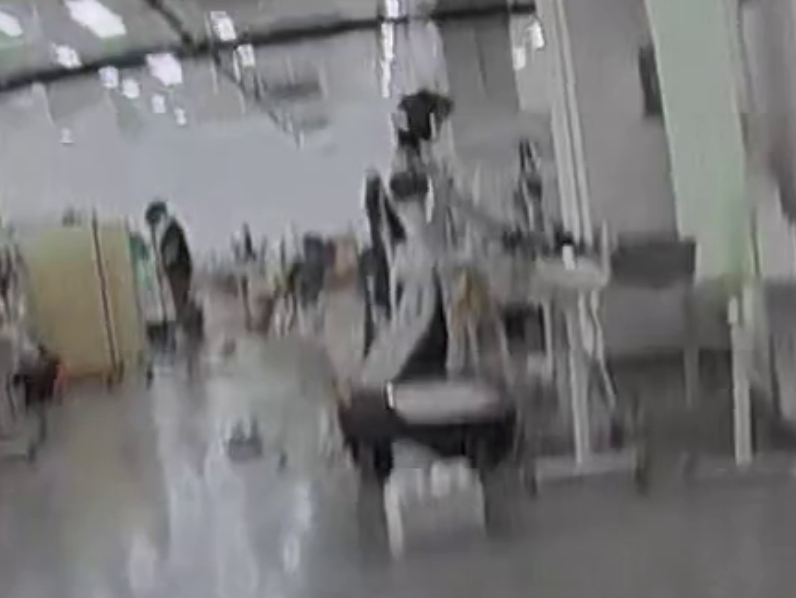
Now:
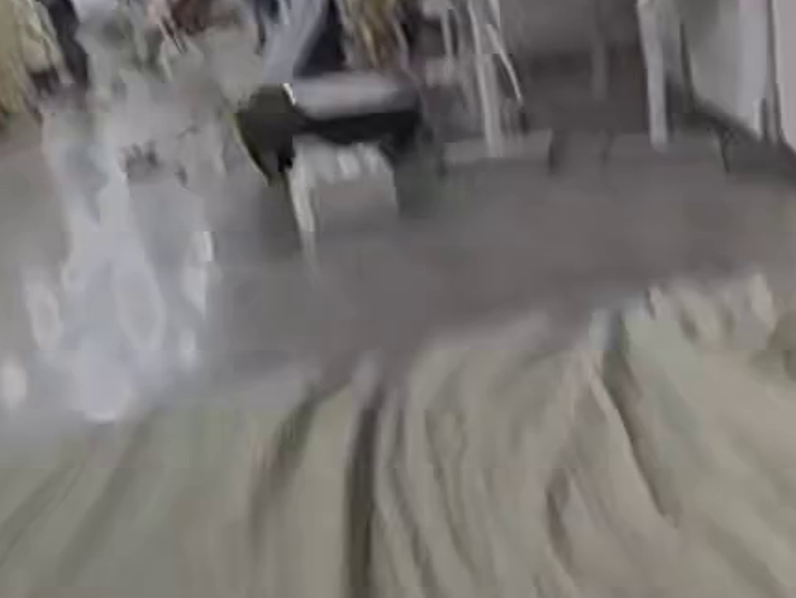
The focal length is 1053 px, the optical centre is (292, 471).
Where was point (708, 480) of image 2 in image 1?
out of view
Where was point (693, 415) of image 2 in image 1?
out of view
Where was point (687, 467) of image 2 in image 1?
out of view
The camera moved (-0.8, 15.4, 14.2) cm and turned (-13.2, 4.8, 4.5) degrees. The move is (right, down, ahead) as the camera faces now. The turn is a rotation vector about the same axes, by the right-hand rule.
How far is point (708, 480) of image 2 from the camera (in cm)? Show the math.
Match in image 1: out of view, so can't triangulate
Estimated depth ≈ 61.9 cm
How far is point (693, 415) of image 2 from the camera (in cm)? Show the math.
Match in image 1: out of view, so can't triangulate
Estimated depth ≈ 69.1 cm
